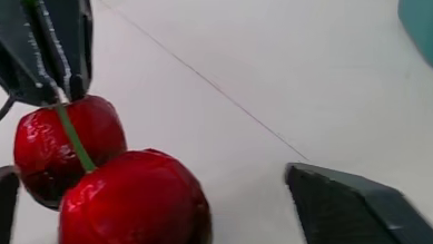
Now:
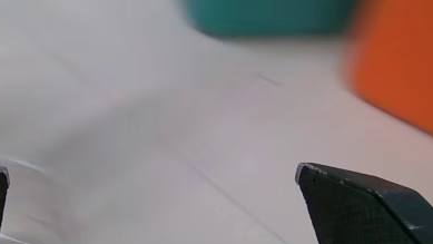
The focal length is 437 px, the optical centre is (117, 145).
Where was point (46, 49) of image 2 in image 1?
[267, 117]
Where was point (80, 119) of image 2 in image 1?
hidden
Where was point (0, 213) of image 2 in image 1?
on the gripper
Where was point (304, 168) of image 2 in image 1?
on the gripper
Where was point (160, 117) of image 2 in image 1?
out of view
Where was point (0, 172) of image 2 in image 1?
on the gripper
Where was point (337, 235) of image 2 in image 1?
on the gripper
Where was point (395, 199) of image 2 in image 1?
on the gripper
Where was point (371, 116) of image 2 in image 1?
out of view
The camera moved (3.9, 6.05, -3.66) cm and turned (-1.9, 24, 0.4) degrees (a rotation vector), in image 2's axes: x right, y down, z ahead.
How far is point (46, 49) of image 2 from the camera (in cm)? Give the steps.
Match in image 1: (267, 117)
Lens distortion: small
Corrected for the turn = (267, 117) rotated by (1.9, -24, -0.4) degrees = (78, 104)
Disparity in y = 104 - 49 = 55 px
Pixels from centre = 104 - 145 = -41 px
Depth = (focal length * move down - pixels from centre * move ahead) / disparity = (437 * 6.05 - (-41) * (-3.66)) / 55 = (2643.85 - 150.06) / 55 = 2493.79 / 55 = 45.3 cm
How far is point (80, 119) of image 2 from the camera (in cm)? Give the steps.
Match in image 1: hidden, so can't triangulate
Depth by eye ~ 39.0 cm
